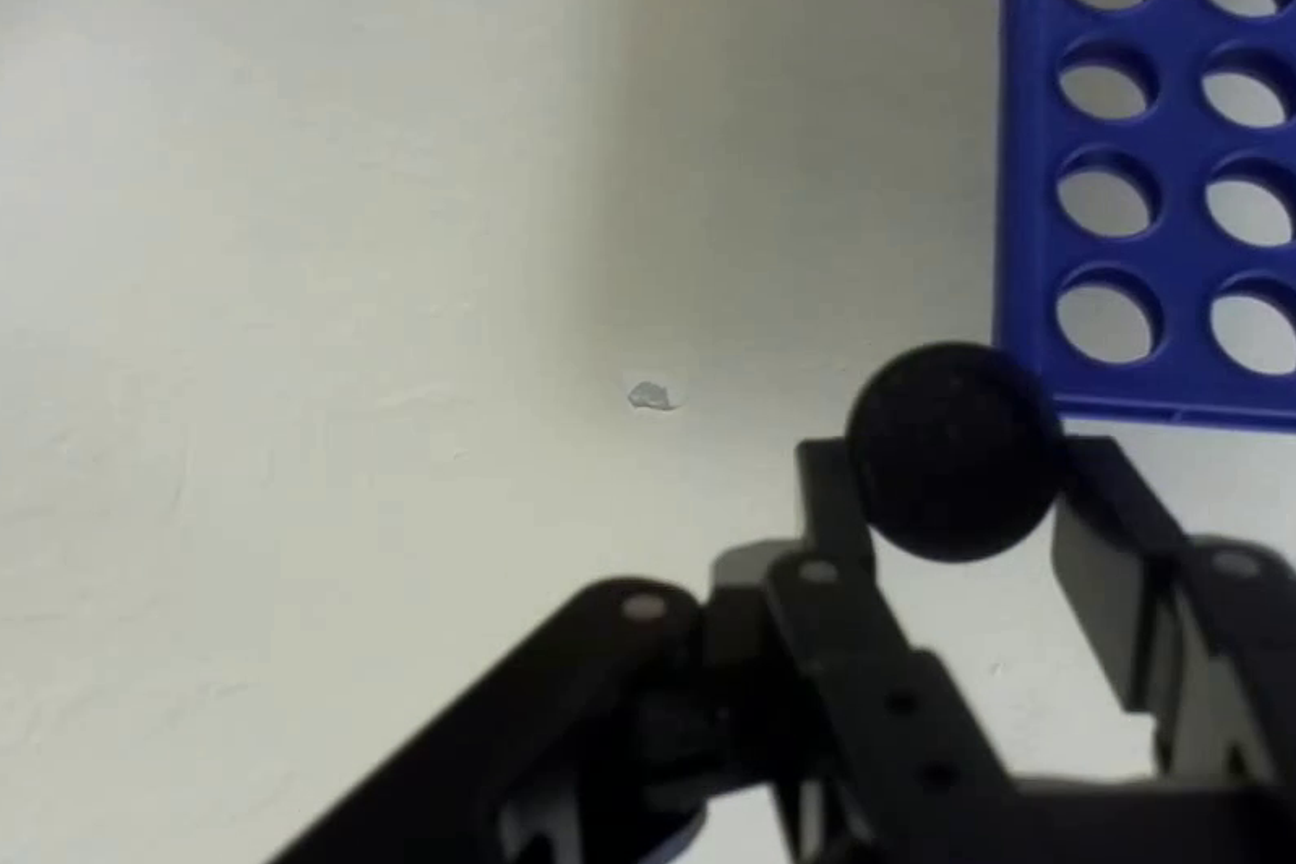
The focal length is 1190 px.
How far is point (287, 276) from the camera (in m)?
0.343
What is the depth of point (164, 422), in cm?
32.6
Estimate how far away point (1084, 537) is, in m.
0.156
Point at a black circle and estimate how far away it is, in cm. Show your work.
Pixel: (952, 441)
Opposite edges: (898, 356), (1005, 549)
Size in the image = sqrt((1005 - 898)**2 + (549 - 356)**2) = 221 px
Physical size ~ 3.1 cm
Distance = focal length * physical size / size in the image = 1190 * 3.1 / 221 = 16.7 cm
